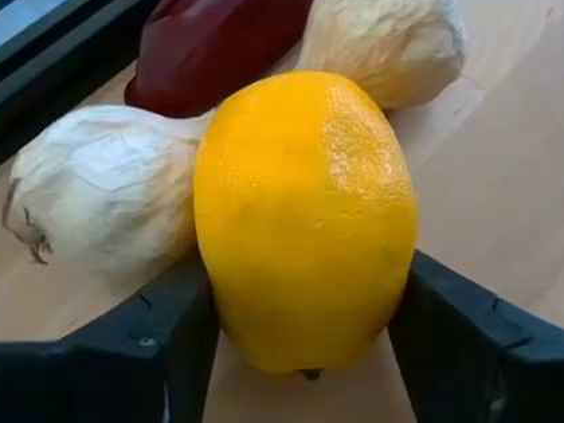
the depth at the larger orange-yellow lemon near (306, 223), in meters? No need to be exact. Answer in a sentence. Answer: The larger orange-yellow lemon near (306, 223) lies at roughly 0.08 m from the camera.
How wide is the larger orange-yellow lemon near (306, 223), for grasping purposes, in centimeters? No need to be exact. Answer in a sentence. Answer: The breadth of the larger orange-yellow lemon near (306, 223) is about 4 cm.
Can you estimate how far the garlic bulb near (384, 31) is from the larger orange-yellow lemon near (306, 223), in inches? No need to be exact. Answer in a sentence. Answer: The distance of the larger orange-yellow lemon near (306, 223) from the garlic bulb near (384, 31) is about 2 in.
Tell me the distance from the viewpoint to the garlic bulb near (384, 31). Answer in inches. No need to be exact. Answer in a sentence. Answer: The garlic bulb near (384, 31) is at a depth of 4 in.
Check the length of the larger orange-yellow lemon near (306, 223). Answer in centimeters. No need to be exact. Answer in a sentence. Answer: In real life, the larger orange-yellow lemon near (306, 223) is about 6 cm long.
